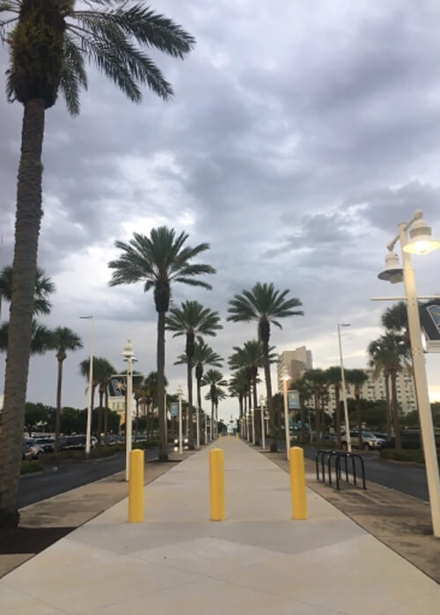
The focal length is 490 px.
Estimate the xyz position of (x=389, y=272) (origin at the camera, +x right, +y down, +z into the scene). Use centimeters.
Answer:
(277, -58, 805)

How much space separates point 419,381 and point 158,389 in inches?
782

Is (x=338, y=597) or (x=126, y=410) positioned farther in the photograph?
(x=126, y=410)

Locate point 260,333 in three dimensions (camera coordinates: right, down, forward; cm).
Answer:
(299, 191, 3669)

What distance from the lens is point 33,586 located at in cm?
500

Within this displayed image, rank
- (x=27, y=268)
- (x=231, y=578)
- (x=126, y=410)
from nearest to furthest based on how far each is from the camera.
(x=231, y=578) → (x=27, y=268) → (x=126, y=410)

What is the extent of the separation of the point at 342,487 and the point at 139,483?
6.66 meters

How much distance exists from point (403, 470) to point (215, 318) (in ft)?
74.5

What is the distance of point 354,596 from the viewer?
15.2ft

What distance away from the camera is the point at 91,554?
617 cm

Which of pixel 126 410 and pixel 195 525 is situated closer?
pixel 195 525

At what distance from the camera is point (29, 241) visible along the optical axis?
917cm

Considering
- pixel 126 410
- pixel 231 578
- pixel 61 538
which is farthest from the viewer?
pixel 126 410

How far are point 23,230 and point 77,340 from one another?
1187 inches

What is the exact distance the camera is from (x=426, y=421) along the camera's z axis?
7477 mm

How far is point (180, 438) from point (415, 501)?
758 inches

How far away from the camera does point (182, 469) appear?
19891 mm

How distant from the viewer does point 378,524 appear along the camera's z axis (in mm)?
7816

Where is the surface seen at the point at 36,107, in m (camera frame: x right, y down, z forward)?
(-3.64, -3.96, 9.75)

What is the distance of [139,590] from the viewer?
15.8 feet

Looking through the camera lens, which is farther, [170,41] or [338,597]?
[170,41]

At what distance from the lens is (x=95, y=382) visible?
4856cm

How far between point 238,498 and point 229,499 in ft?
0.82
